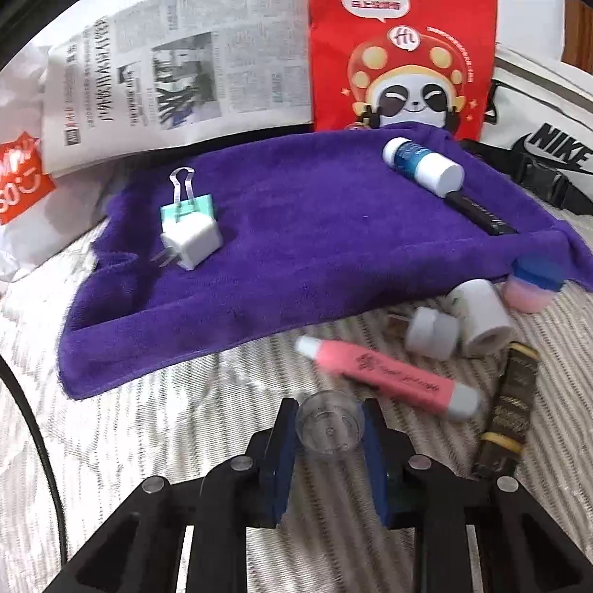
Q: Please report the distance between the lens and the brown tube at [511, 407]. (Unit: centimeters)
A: ~11.7 centimeters.
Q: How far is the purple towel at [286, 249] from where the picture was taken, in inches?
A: ~7.3 inches.
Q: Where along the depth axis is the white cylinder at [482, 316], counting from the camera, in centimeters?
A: ~12.7 centimeters.
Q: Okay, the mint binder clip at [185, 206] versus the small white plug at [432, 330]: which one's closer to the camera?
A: The small white plug.
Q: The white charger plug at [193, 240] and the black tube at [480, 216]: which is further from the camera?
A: The black tube.
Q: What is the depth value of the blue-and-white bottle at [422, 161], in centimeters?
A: ~21.6 centimeters.
